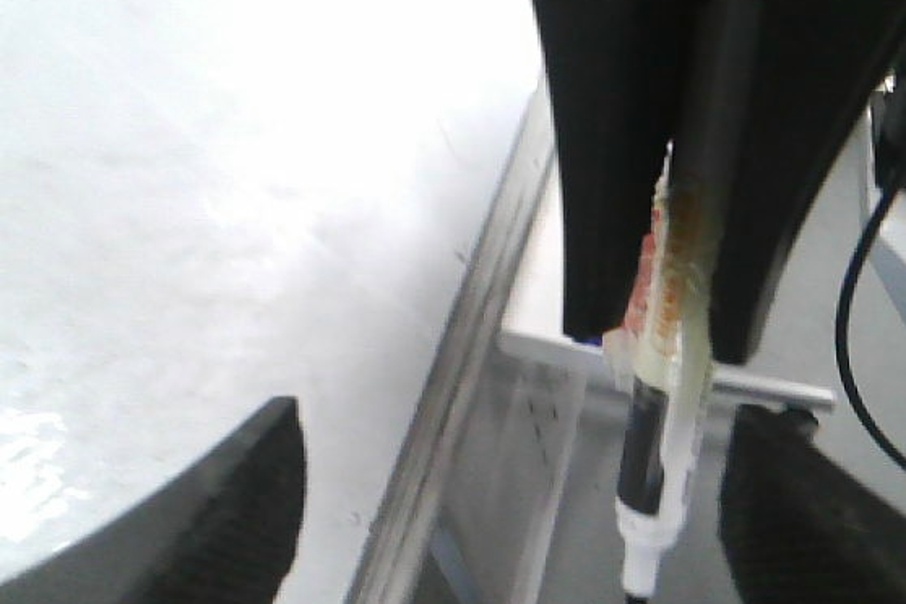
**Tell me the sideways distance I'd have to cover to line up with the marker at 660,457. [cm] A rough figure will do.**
Looks like 3 centimetres to the right.

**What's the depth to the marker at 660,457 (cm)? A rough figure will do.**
16 centimetres, roughly.

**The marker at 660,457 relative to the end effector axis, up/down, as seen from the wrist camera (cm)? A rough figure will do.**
Around 3 centimetres down, I think.

